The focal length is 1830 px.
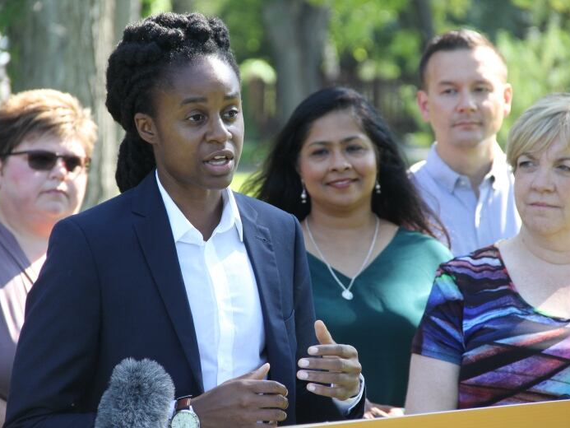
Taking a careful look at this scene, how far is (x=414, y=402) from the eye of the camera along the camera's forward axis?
21.1 ft

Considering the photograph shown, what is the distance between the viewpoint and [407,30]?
47745 millimetres

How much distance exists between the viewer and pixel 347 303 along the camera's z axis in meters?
7.94

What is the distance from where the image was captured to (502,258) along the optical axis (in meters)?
6.69

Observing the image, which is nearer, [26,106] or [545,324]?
[545,324]

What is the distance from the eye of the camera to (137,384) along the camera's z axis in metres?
4.50

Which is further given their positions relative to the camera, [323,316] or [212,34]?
[323,316]

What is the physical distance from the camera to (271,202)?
29.0ft

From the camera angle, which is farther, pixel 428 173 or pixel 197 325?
pixel 428 173

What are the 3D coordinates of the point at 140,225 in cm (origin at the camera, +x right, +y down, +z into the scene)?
(-39, 3, 493)

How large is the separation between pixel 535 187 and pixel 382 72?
5987 centimetres

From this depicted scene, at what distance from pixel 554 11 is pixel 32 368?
65.8 ft

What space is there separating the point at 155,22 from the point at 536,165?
2.18 meters

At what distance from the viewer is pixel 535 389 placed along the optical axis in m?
6.23

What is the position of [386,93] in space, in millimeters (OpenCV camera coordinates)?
(2897, -3450, 52433)

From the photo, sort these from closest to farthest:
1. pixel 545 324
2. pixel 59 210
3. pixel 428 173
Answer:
pixel 545 324 < pixel 59 210 < pixel 428 173

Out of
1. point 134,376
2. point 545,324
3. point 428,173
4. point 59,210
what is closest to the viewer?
point 134,376

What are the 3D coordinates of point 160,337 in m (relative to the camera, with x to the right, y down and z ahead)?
(-0.32, 0.32, 4.78)

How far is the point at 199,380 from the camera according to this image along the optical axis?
4766 mm

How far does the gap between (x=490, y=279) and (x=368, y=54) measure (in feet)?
188

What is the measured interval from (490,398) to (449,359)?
0.69 feet

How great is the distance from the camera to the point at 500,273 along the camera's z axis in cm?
657

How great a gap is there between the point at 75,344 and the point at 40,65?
603cm
